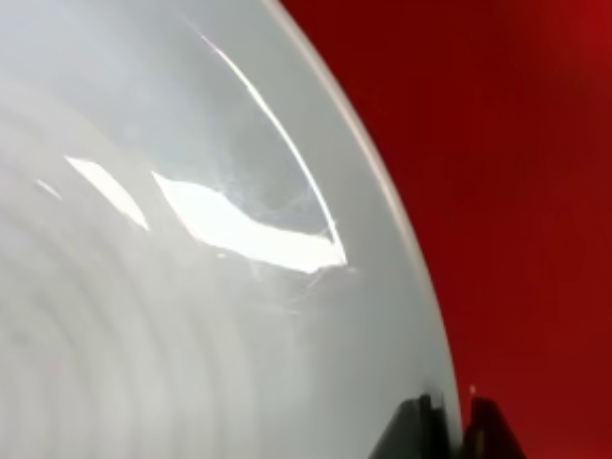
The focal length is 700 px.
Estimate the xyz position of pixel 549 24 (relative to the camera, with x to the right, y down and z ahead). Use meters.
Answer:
(0.040, -0.034, 0.108)

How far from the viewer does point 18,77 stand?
0.118 metres

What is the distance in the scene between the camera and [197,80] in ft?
0.368

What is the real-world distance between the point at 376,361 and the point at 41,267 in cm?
5.7

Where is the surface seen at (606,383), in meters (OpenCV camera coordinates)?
(0.056, 0.029, 0.122)

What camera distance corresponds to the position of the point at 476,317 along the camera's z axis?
0.123 m

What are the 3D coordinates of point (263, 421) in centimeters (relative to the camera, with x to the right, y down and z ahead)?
(-0.6, 3.2, 12.1)

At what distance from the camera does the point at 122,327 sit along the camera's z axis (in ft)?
0.407

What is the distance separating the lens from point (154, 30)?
112 millimetres

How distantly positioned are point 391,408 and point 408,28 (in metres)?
0.062

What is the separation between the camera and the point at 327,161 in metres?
0.111

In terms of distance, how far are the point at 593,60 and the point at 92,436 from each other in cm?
10.6

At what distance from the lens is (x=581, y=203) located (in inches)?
4.52

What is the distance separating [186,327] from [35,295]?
0.025m

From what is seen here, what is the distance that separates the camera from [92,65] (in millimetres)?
115

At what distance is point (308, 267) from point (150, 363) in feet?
0.104

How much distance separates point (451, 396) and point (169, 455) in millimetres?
52

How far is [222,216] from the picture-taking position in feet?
0.382
